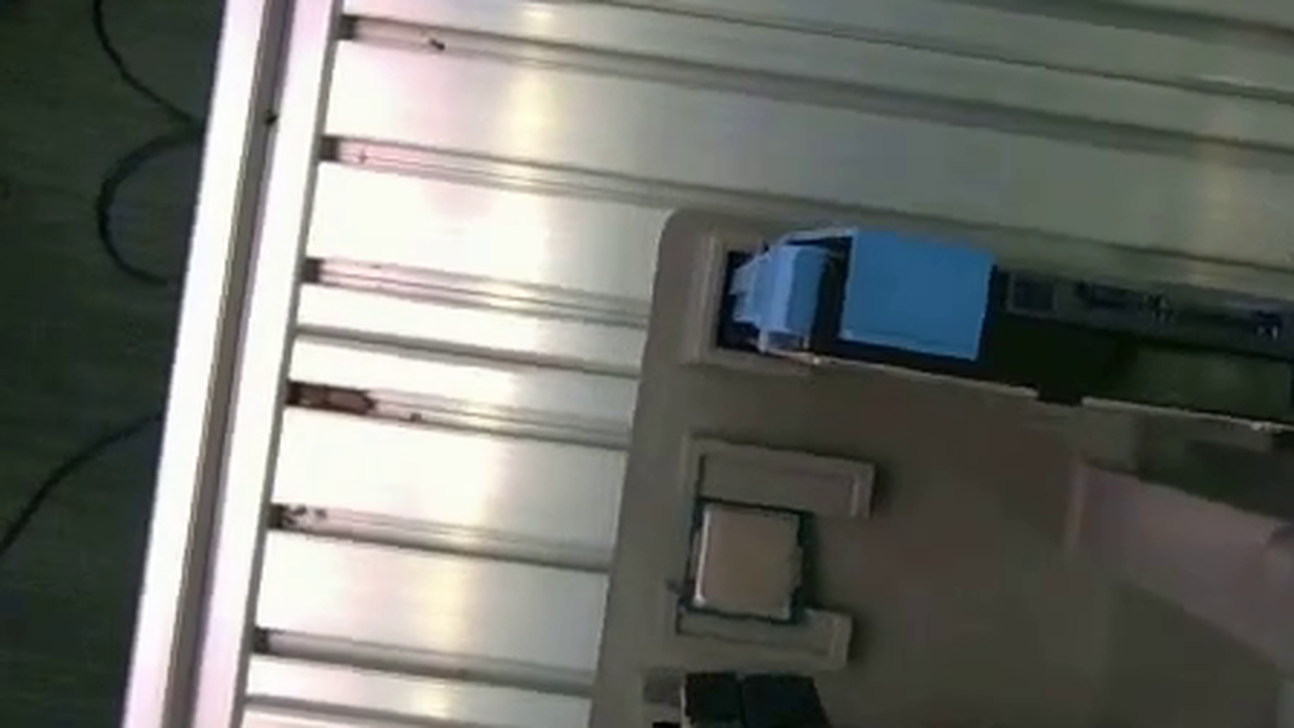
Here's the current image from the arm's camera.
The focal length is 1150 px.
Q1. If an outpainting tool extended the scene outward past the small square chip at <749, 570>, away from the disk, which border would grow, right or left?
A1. left

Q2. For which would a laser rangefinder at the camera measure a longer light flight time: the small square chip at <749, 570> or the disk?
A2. the small square chip

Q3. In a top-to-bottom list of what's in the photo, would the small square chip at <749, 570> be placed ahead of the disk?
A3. no

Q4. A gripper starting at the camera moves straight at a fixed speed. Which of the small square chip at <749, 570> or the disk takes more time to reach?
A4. the small square chip

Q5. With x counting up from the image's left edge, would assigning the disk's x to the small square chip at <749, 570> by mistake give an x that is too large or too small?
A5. too large

